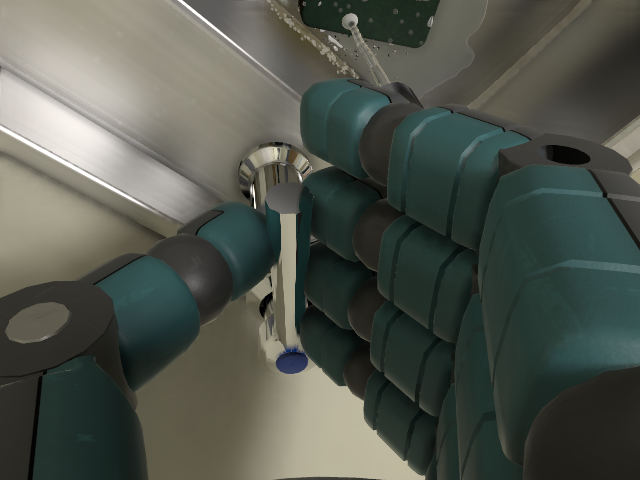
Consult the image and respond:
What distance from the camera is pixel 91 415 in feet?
0.304

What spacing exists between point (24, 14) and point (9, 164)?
2.95 inches

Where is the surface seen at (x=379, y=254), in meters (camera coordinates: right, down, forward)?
(0.016, 0.004, 0.135)

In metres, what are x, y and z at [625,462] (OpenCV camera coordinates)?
(0.027, 0.020, 0.044)

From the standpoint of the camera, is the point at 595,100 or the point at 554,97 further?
the point at 554,97

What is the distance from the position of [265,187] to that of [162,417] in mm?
132

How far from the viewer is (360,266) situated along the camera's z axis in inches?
6.44

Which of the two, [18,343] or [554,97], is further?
[554,97]

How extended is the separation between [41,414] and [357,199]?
0.304 ft

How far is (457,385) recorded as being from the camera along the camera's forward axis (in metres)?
0.106

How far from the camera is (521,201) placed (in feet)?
0.267

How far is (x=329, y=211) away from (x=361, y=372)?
5.8 centimetres

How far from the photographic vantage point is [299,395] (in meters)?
0.276

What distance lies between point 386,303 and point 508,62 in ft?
1.142

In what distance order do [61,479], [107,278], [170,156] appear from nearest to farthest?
[61,479] → [107,278] → [170,156]

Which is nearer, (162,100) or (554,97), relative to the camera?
(162,100)

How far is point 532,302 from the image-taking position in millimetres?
62

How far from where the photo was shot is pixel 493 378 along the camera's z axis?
0.077 meters

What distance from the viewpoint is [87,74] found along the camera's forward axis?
26.6cm

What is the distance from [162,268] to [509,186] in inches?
3.49

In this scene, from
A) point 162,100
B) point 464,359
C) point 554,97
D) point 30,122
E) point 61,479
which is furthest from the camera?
point 554,97

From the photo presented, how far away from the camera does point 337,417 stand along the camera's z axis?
28.7 cm

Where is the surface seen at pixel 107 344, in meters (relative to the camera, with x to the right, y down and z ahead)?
(-0.047, 0.023, 0.111)
